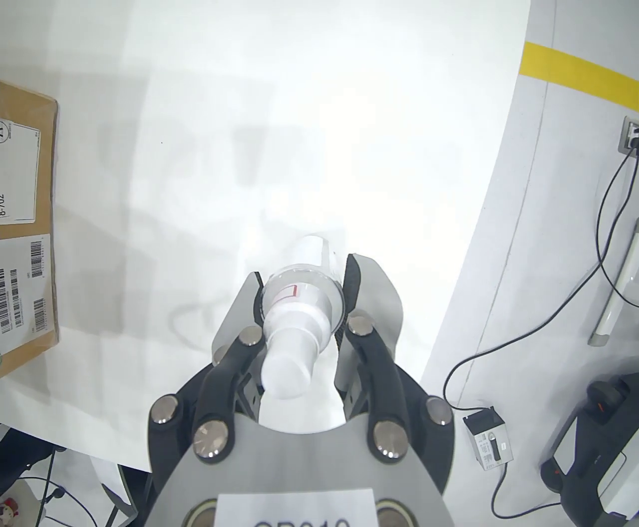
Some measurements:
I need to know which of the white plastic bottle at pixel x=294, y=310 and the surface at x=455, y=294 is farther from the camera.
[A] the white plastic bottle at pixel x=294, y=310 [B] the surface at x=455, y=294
B
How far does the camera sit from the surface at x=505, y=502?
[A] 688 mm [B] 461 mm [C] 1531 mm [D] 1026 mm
D
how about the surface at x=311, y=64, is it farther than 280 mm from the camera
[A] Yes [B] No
B
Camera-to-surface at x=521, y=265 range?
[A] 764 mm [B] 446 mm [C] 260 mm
A
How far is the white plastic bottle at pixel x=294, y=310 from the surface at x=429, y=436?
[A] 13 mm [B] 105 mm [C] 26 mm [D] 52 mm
D
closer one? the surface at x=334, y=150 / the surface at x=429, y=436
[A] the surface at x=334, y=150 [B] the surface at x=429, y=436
B
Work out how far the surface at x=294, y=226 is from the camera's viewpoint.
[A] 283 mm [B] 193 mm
B
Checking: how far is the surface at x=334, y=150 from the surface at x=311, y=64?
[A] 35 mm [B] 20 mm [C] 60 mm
C
